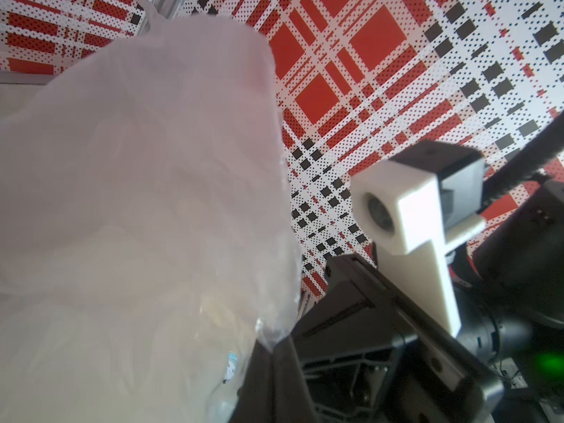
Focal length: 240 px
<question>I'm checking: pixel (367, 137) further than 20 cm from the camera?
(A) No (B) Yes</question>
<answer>B</answer>
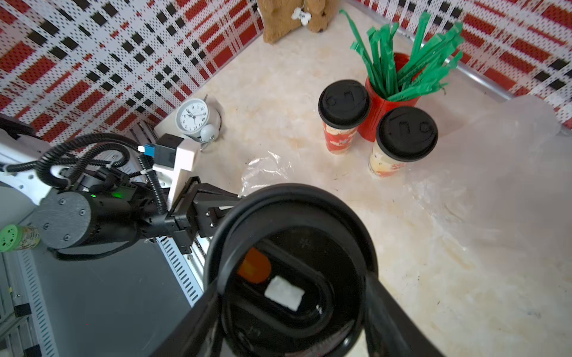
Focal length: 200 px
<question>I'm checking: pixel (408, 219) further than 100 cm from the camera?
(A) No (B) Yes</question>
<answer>A</answer>
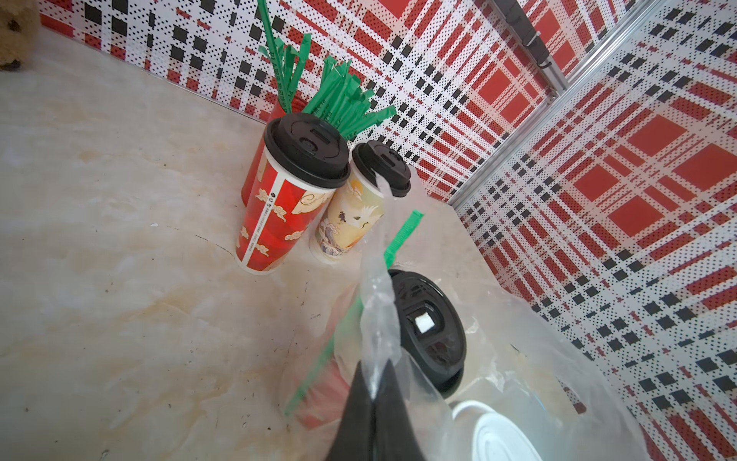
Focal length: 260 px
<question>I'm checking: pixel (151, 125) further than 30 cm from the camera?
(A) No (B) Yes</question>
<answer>B</answer>
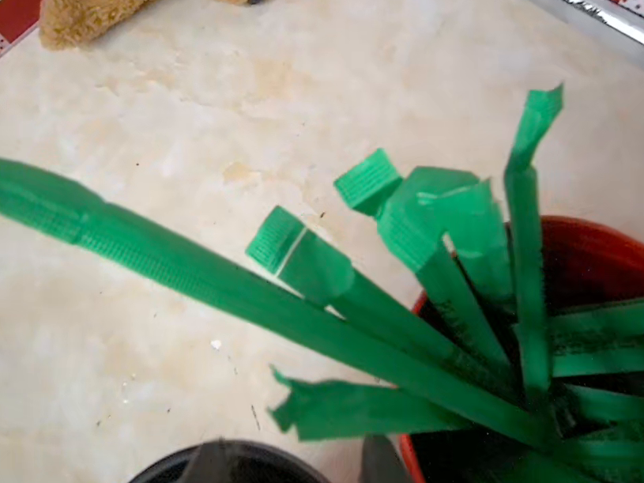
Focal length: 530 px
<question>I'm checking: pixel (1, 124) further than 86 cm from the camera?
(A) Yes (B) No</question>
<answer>B</answer>
